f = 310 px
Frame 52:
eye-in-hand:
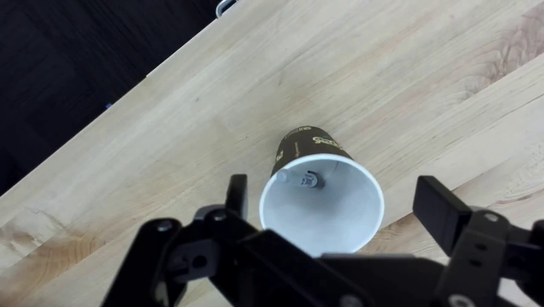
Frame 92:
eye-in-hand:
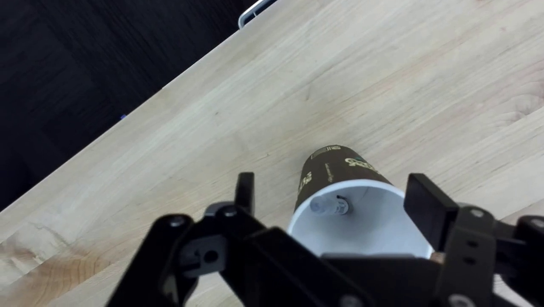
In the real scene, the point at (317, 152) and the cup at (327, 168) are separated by 6.2 cm, point to point.
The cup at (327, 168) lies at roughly 21.7 cm from the camera.
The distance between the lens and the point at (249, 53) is 26.0 cm.
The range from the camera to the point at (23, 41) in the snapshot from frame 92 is 113.3 cm.
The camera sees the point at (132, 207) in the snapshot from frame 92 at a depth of 31.3 cm.
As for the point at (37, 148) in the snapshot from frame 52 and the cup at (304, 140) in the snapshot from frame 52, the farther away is the point at (37, 148) in the snapshot from frame 52.
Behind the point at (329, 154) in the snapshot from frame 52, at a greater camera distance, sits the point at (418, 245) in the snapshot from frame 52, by 15.9 cm.
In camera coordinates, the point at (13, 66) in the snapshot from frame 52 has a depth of 115.5 cm.
